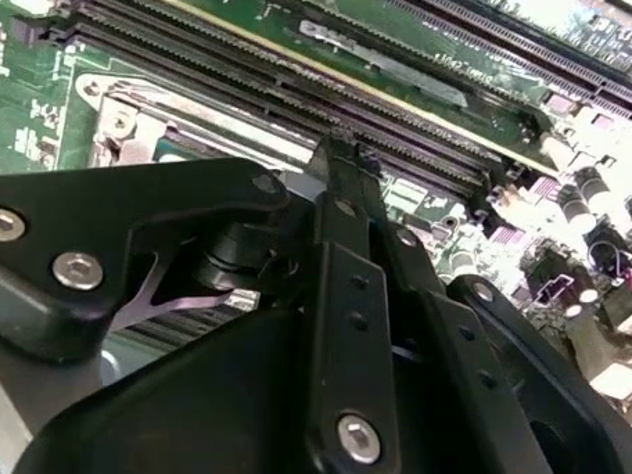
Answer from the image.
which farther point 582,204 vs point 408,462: point 582,204
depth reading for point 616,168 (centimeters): 17.2
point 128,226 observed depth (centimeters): 8.3
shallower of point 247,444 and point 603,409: point 247,444
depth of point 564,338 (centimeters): 21.4
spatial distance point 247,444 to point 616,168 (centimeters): 15.4
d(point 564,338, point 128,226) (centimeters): 18.5
